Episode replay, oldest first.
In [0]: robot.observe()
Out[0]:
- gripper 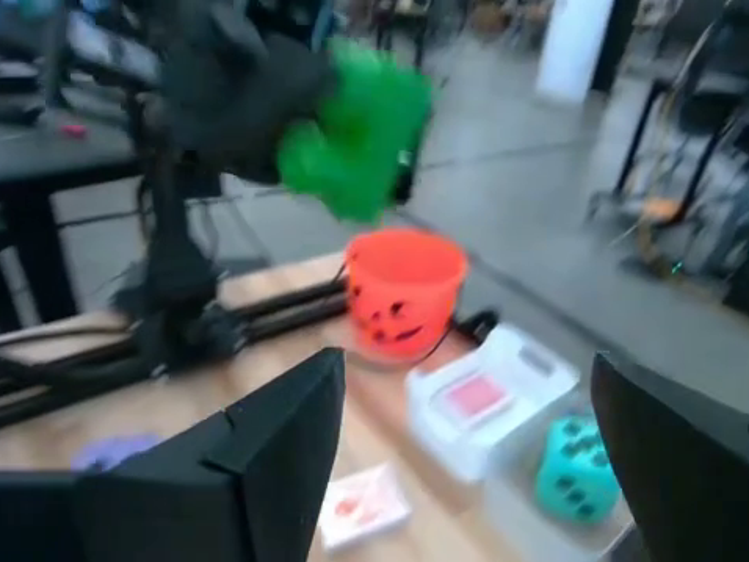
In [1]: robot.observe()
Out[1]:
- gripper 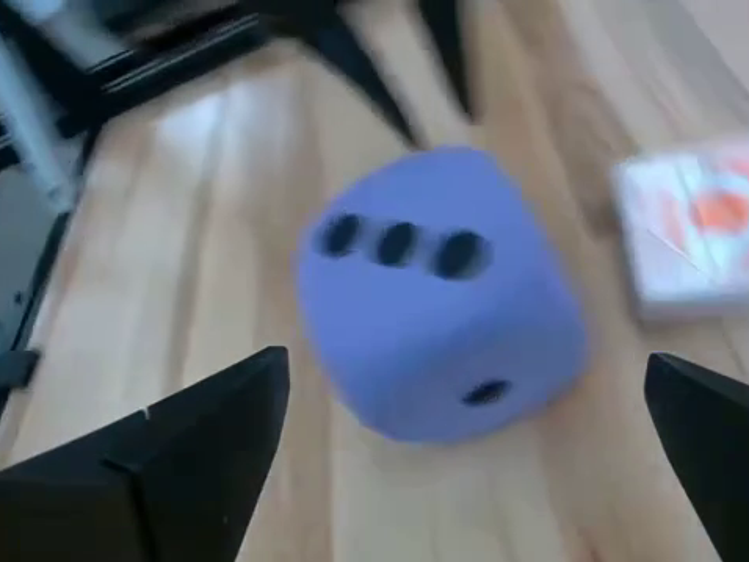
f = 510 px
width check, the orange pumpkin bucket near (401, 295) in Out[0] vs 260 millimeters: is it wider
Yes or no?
No.
